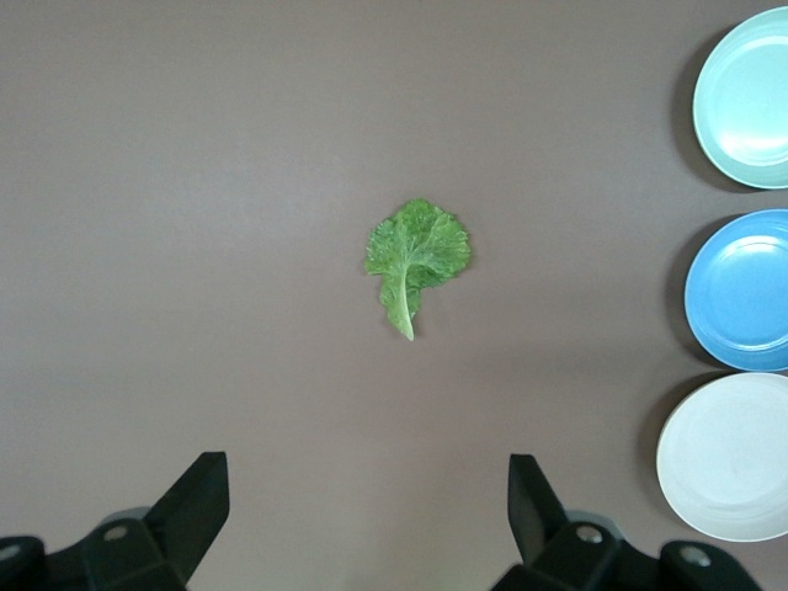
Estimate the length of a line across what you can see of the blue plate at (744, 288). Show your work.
Physical size ≈ 18.5 cm
Opposite edges: (735, 219), (735, 368)
Size in the image = 368 - 219 = 149 px
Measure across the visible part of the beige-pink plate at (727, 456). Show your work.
Physical size ≈ 21.4 cm
Opposite edges: (722, 378), (722, 539)
Size in the image = 539 - 378 = 161 px
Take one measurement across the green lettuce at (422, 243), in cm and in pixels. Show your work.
Physical size ≈ 14.0 cm
Opposite edges: (380, 300), (446, 211)
Size in the image = √((446 - 380)² + (300 - 211)²) = 111 px
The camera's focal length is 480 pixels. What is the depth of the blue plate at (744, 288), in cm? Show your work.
Distance from the camera = focal length · physical size / size in the image = 480 · 18.5 / 149 = 59.6 cm
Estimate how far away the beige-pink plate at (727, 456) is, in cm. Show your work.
Distance from the camera = focal length · physical size / size in the image = 480 · 21.4 / 161 = 63.8 cm
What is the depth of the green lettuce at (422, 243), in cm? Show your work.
Distance from the camera = focal length · physical size / size in the image = 480 · 14.0 / 111 = 60.5 cm
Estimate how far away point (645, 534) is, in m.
0.642
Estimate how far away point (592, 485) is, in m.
0.638
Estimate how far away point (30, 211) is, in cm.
62.7
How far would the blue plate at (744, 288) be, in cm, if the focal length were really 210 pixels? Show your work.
Distance from the camera = focal length · physical size / size in the image = 210 · 18.5 / 149 = 26.1 cm
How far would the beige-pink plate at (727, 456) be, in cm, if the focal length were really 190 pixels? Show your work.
Distance from the camera = focal length · physical size / size in the image = 190 · 21.4 / 161 = 25.3 cm
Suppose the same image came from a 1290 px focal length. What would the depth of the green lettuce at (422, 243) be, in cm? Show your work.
Distance from the camera = focal length · physical size / size in the image = 1290 · 14.0 / 111 = 162.7 cm
